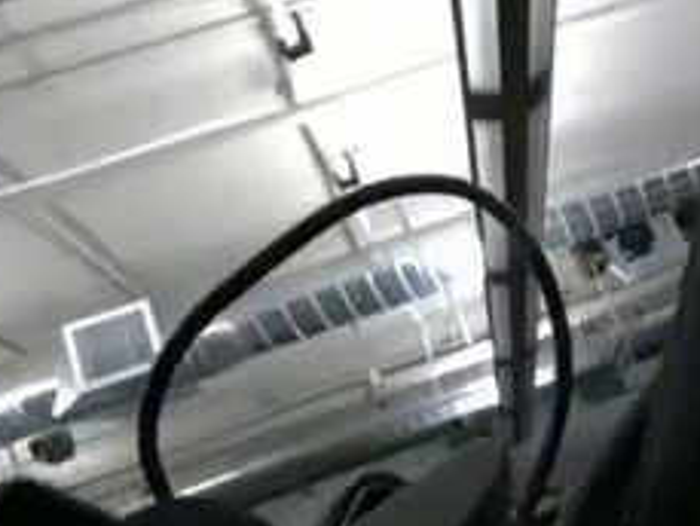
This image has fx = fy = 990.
Input: Say which is nearer to the lens: the surface at (408, 301) or the surface at (74, 126).
Output: surface at (74, 126)
Input: Estimate, in the real 3D scene, the distance from the surface at (77, 426) to the surface at (628, 261). (in centimetres) Roughly is fine. Just the number.
Output: 269
Input: please estimate depth for the surface at (628, 261)
(in centimetres) Roughly is fine. Just the number.
Output: 502
Input: the depth at the surface at (178, 279) in centimetres? Roughly is fine. Just the number.
Output: 426
Input: Where along the depth axis is the surface at (77, 441), counting from the camera in centimetres? Roughly is fine. Just the number.
Output: 468
Input: camera to the surface at (77, 426) longer than camera to the surface at (178, 50)?
Output: yes
